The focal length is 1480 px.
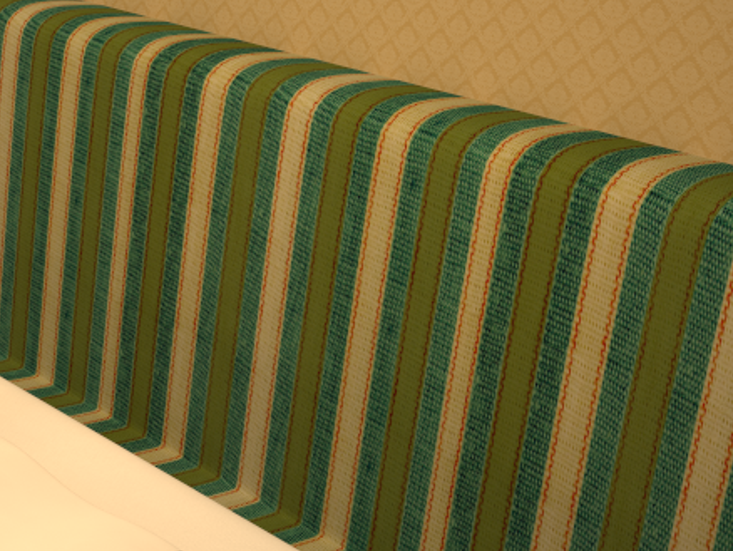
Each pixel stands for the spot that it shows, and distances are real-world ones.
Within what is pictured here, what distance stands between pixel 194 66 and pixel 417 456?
0.74m

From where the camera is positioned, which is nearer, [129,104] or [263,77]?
[263,77]

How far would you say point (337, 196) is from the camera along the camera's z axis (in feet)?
7.13

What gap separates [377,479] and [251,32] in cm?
82

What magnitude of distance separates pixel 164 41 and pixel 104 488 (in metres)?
1.28

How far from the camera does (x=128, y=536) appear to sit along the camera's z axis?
1.21 metres

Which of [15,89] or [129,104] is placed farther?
[15,89]

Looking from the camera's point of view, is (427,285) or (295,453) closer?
(427,285)

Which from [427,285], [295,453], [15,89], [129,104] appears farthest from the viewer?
[15,89]

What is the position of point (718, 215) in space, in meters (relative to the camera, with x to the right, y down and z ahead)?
(0.41, -0.07, 1.77)

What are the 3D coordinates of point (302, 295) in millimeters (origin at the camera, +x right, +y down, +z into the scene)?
(-98, 30, 2242)

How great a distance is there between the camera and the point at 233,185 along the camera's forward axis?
91.4 inches

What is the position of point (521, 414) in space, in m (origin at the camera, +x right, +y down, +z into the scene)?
(0.20, 0.18, 1.98)

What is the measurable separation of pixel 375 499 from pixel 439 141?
536 mm

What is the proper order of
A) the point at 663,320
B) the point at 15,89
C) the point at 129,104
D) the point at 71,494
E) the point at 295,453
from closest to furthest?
1. the point at 71,494
2. the point at 663,320
3. the point at 295,453
4. the point at 129,104
5. the point at 15,89

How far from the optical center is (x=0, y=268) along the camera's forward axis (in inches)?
110

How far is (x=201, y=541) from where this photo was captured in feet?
4.21

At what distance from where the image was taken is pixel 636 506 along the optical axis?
1.87m

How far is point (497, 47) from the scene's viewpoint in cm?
218

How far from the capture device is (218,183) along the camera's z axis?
235cm

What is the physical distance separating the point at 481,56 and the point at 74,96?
78cm

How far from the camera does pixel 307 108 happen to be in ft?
7.25

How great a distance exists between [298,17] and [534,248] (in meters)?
0.72
